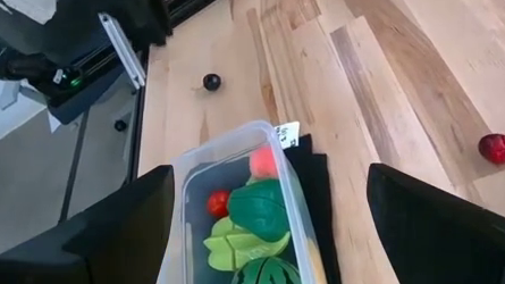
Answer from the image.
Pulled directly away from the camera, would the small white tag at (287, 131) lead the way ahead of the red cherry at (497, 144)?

yes

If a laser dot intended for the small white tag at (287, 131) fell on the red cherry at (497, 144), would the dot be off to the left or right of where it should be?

right

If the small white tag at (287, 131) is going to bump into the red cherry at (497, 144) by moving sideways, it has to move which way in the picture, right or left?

right

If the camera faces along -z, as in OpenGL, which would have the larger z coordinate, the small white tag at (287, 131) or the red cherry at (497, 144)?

the red cherry

